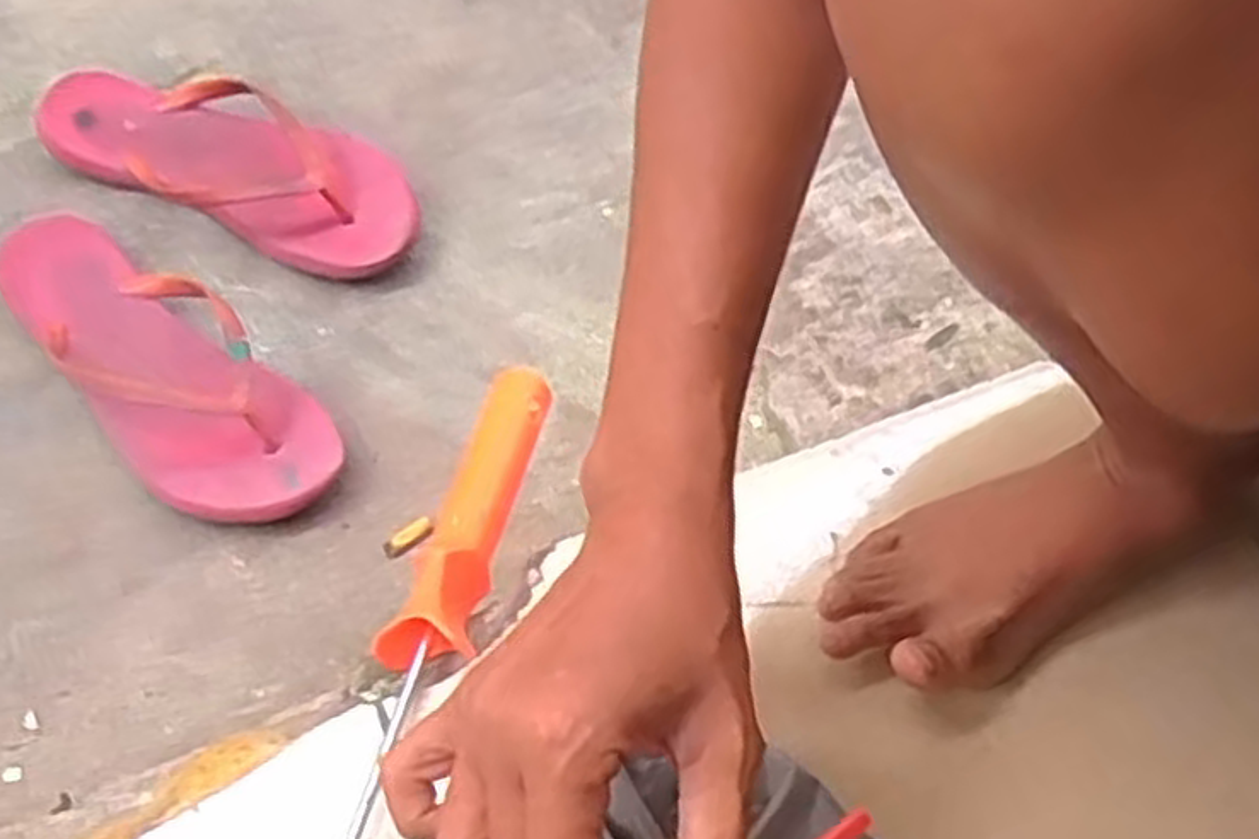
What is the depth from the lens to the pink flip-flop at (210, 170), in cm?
72.0
